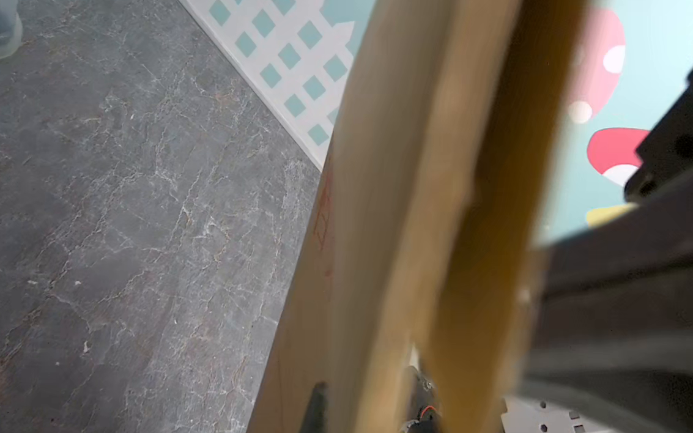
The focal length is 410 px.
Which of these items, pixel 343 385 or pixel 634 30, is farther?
pixel 634 30

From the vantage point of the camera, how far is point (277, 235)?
1.702 feet

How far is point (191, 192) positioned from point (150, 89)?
0.417 ft

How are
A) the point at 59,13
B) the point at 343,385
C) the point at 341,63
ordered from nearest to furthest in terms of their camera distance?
1. the point at 343,385
2. the point at 59,13
3. the point at 341,63

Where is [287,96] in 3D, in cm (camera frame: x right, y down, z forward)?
(-9.9, -19.1, 67.4)

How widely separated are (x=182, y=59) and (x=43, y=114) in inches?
7.85

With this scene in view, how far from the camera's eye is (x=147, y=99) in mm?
449

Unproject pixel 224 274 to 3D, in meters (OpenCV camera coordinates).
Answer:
(-0.129, 0.055, 0.437)

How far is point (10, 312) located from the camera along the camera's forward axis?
0.29 meters

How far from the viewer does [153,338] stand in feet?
1.18

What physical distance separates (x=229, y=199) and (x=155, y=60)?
0.18 meters

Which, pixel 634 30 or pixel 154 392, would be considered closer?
pixel 154 392

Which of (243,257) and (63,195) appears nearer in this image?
(63,195)

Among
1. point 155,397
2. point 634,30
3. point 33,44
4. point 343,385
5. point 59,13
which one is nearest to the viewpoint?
point 343,385

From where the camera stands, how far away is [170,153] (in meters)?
0.45

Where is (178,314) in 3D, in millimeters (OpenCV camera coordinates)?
(-154, 83, 384)

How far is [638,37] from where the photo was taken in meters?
0.48

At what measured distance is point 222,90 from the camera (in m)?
0.55

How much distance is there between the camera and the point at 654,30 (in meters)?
0.48

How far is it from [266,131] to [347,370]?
1.796 feet

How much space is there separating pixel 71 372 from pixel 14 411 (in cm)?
3.7

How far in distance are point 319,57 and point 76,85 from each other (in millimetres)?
341

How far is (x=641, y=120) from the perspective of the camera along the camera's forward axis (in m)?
0.54
